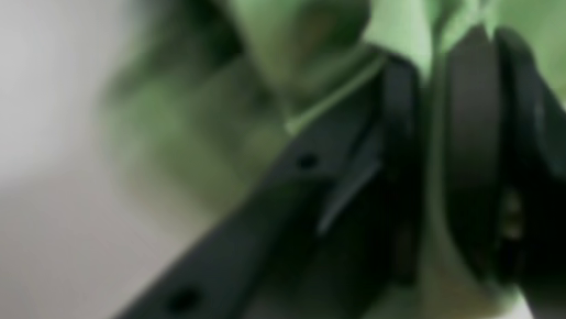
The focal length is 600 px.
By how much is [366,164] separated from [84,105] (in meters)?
0.172

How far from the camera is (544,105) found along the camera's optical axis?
0.089 metres

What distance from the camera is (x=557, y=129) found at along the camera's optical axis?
3.33 inches

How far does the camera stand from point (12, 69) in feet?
0.817

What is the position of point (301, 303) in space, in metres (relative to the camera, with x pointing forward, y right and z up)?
(0.079, 0.003, -0.018)

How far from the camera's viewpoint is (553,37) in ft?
0.457

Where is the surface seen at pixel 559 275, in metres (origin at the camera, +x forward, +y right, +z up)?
(0.081, 0.039, -0.017)

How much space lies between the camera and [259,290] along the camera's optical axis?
6.9cm

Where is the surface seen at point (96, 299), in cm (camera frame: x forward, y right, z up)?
(26.7, -6.8, -5.3)

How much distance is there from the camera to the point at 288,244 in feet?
0.247

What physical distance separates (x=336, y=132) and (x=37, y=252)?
20.6cm

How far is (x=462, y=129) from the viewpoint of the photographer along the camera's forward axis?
3.47 inches

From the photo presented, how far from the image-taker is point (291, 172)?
89mm

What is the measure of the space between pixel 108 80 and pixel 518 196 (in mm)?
174

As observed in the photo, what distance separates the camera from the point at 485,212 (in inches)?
3.54
